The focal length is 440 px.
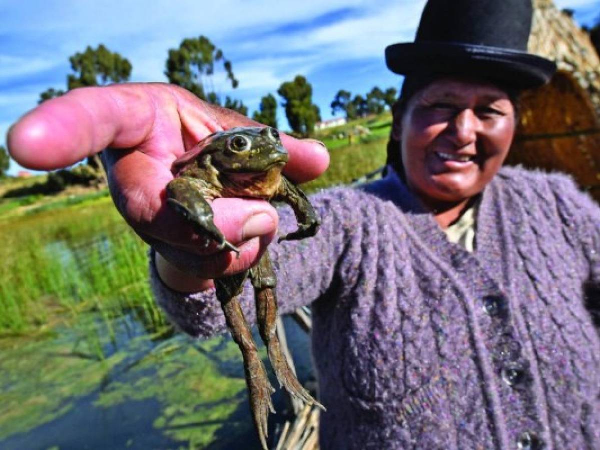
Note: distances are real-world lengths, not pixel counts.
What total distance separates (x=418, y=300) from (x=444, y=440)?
1.71ft

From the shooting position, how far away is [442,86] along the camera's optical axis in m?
1.99

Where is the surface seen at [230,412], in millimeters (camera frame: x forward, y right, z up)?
(4059, -640, -1740)

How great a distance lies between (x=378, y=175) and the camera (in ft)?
25.7

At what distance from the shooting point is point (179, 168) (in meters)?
0.82

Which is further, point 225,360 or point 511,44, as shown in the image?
point 225,360

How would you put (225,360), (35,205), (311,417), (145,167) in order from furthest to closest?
(35,205) → (225,360) → (311,417) → (145,167)

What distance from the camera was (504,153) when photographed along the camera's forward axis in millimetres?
2080

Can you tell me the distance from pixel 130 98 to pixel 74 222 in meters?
16.1

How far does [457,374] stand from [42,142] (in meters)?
1.59

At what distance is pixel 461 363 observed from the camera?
66.4 inches

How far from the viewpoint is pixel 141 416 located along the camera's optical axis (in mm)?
4156

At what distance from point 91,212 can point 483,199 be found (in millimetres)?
18644

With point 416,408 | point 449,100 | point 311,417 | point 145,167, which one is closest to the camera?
point 145,167

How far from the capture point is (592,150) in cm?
405

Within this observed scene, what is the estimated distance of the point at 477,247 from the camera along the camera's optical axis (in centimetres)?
194

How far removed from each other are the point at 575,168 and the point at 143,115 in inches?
182

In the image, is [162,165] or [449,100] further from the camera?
[449,100]

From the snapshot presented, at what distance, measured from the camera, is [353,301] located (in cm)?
184

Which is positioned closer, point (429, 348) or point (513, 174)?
point (429, 348)

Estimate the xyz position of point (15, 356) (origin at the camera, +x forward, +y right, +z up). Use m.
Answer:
(5.38, -3.49, -1.62)

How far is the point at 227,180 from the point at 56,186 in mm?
41047

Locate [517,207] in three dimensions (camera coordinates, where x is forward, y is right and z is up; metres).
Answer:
(2.04, 1.01, 0.08)
